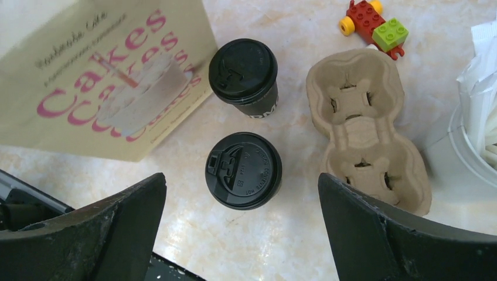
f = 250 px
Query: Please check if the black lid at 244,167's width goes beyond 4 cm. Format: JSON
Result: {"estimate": true}
